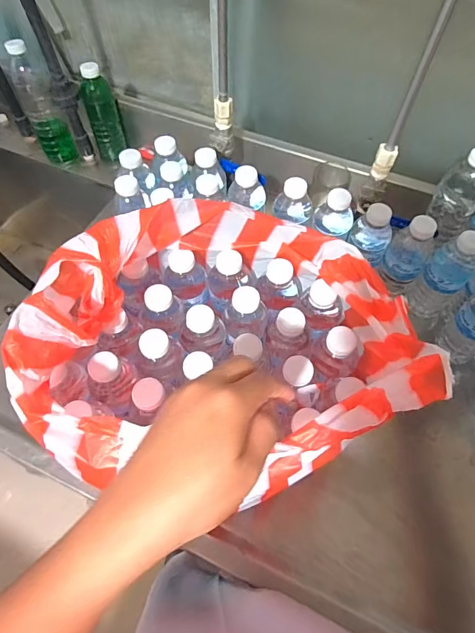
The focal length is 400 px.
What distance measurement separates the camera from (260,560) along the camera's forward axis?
0.477 meters

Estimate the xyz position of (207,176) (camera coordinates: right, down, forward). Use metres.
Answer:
(-0.043, -0.198, 0.559)

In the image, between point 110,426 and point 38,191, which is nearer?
point 110,426

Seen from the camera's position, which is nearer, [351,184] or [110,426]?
[110,426]

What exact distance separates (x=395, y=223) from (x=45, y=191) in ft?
3.003

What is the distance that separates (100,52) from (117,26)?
7.9cm

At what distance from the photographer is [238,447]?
22.5 cm

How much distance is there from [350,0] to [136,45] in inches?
16.61

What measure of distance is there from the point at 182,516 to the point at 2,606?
0.116 m

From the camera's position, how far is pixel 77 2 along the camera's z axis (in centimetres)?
79.2

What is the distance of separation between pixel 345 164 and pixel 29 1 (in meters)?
0.541

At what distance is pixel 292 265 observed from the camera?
0.474 meters

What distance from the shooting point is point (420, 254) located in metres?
0.553

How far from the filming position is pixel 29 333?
1.121 ft

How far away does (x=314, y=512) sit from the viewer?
1.664ft

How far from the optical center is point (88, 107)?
0.741 m

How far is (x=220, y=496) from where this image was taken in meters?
0.218

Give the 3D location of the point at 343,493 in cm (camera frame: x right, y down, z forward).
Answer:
(13.6, 22.7, 51.4)

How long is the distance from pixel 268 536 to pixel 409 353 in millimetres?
297

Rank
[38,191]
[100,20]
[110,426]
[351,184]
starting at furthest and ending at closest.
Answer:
[38,191], [100,20], [351,184], [110,426]

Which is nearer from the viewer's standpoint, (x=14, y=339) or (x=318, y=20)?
(x=14, y=339)

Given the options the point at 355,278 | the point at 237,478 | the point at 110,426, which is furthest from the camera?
the point at 355,278

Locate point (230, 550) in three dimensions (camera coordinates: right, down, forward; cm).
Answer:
(-0.8, 27.9, 48.0)
